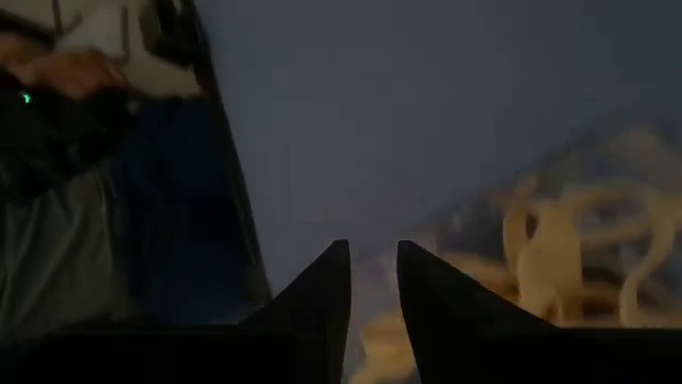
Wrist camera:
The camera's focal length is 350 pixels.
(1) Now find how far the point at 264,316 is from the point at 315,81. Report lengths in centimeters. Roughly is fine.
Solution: Somewhere around 24 centimetres.
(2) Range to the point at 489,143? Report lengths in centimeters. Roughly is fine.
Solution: The camera is 21 centimetres from the point at 489,143.
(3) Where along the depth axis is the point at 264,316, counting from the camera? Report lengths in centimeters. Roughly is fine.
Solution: The point at 264,316 sits about 6 centimetres away.
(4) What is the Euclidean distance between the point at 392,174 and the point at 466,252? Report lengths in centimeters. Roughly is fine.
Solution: Around 7 centimetres, point to point.
